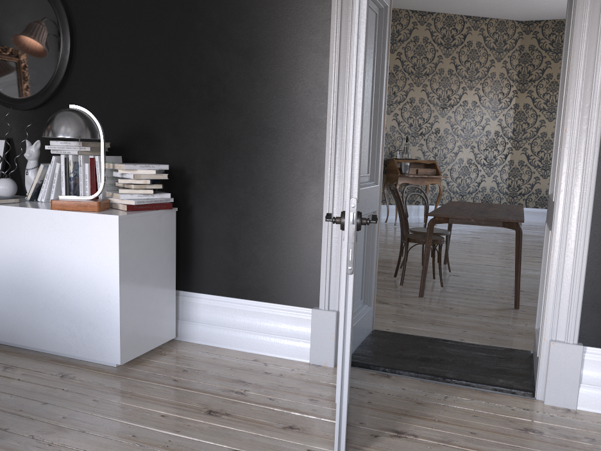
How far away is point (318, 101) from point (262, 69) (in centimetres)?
40

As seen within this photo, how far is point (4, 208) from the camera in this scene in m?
3.34

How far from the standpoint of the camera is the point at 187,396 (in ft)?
9.46

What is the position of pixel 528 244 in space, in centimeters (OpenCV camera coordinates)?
(346, 28, 867)

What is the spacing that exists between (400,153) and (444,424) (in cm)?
819

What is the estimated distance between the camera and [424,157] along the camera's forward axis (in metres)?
10.9

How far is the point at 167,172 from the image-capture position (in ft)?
12.1

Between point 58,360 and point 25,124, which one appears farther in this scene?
point 25,124

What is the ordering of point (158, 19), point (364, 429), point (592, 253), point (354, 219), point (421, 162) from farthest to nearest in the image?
point (421, 162), point (158, 19), point (592, 253), point (364, 429), point (354, 219)

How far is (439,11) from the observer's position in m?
10.5

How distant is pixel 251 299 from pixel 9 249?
4.81 ft

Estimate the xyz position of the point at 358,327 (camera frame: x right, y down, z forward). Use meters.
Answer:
(0.38, 0.66, 3.65)

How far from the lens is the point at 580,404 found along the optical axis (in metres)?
2.89

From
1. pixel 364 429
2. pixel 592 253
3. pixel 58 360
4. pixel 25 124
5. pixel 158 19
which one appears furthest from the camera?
pixel 25 124

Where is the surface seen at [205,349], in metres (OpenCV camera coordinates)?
(-0.60, 0.78, 3.58)

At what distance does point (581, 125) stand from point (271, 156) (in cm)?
166

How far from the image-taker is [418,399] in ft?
9.67

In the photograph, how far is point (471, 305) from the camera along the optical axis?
16.1ft

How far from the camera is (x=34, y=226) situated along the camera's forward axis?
3.27 m

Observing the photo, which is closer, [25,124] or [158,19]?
[158,19]

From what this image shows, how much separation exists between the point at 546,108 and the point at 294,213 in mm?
9296

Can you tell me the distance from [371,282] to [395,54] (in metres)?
7.61

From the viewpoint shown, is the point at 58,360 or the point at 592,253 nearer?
the point at 592,253
